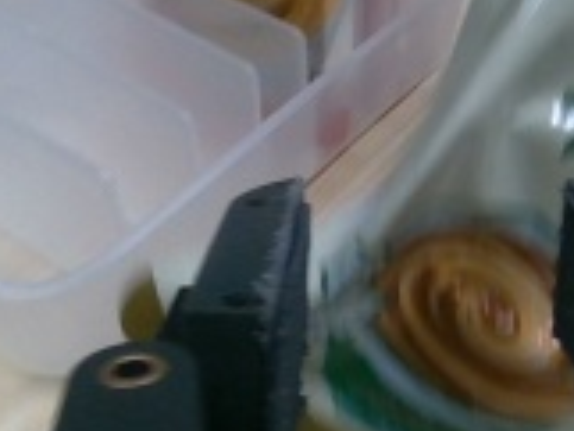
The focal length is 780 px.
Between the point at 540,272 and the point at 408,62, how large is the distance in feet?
0.503

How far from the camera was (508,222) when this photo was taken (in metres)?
0.151

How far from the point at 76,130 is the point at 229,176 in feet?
0.217

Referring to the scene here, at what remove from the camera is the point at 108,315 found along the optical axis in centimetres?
20.9

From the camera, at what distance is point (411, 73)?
29.9 cm

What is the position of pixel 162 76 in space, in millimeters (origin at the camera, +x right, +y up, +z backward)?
(-38, 44, -246)

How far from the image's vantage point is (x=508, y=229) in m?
0.151

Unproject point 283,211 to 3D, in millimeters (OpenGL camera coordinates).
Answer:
(0, 1, -101)

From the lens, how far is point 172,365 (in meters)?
0.074

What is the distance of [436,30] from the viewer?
0.293 metres

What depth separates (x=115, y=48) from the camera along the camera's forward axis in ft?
0.839

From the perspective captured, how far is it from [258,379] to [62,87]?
0.614 ft

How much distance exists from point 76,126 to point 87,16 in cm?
3.7

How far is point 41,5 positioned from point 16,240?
0.082 meters

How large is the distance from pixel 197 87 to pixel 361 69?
0.055 meters

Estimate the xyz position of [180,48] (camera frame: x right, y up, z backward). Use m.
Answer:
(-0.031, 0.050, -0.234)

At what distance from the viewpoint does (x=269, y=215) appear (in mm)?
100

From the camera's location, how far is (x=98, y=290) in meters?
0.194
